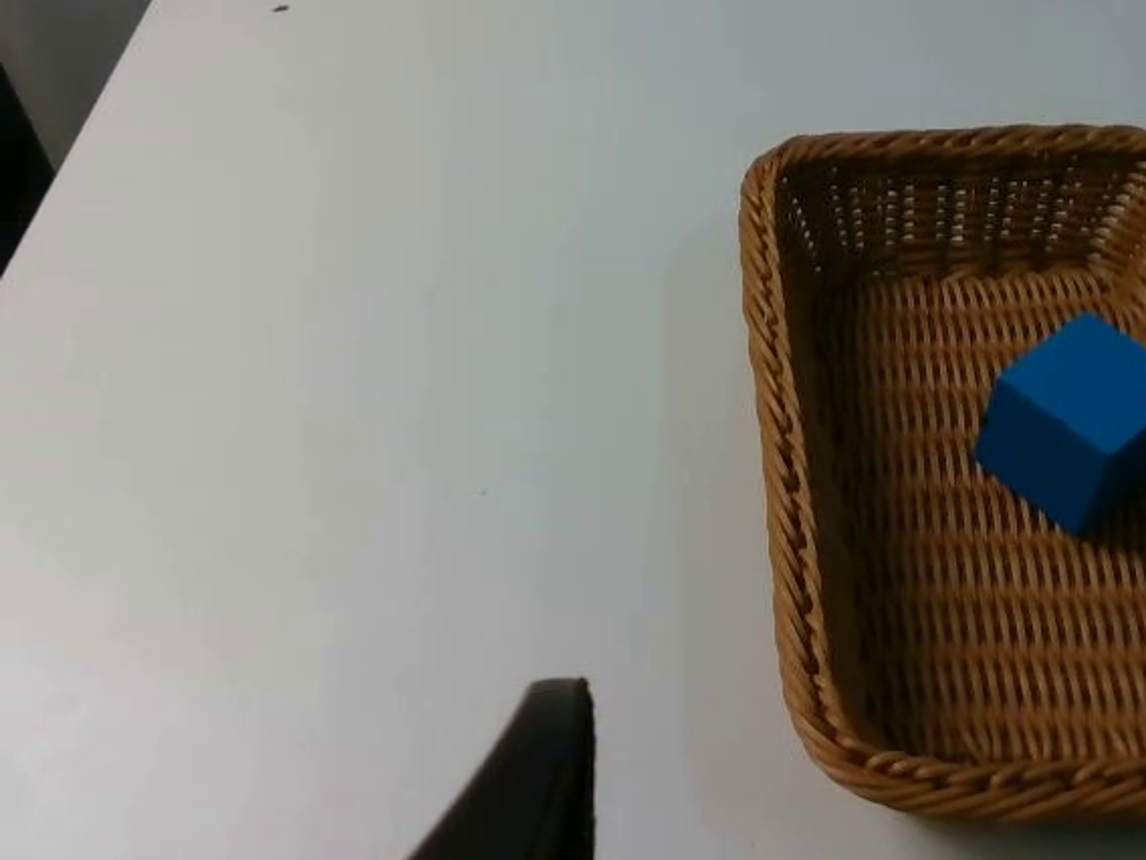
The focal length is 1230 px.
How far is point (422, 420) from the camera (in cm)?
52.0
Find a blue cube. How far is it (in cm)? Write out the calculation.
Position in the image: (1082, 412)
Edge pixels: (1026, 497), (1131, 339)
Apparent span = √((1131 − 1026)² + (497 − 339)²) = 190 px
Physical span ≈ 6.8 cm
Distance = focal length × physical span / apparent span = 1230 × 6.8 / 190 = 44.0 cm
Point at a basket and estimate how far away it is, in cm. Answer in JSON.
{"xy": [989, 665], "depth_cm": 43.0}
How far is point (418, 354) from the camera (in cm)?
54.6
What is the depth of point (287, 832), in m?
0.406
